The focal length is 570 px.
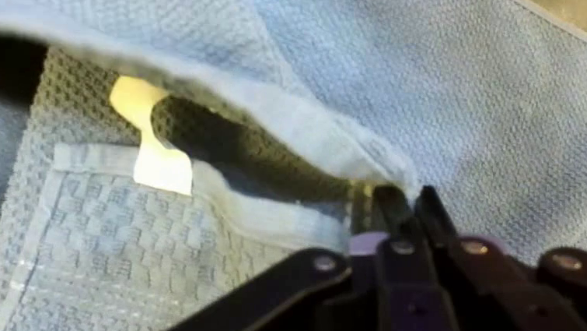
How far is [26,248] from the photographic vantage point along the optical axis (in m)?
0.246

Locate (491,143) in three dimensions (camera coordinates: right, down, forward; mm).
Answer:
(121, -13, 346)

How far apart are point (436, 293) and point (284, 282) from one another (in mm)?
30

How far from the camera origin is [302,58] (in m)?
0.304

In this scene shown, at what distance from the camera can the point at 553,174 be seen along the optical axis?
364mm

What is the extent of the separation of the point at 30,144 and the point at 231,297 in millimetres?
178

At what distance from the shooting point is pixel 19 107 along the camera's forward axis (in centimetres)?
25.0

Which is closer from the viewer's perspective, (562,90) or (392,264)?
(392,264)

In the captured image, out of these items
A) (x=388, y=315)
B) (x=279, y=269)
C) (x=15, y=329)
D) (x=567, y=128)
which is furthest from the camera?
(x=567, y=128)

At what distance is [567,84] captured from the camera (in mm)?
378

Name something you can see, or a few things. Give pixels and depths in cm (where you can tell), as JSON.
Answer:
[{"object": "towel", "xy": [459, 81], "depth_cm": 34.2}, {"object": "white tag", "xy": [162, 163]}]

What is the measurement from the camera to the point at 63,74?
25.1 centimetres

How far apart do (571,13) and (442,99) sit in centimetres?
13.0

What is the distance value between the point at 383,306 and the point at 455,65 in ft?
0.881

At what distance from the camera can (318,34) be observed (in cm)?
30.8

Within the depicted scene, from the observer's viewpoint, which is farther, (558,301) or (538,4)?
(538,4)

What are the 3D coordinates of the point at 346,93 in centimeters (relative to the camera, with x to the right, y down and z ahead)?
(2.9, -3.9, 31.1)

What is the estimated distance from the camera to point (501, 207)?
344 mm
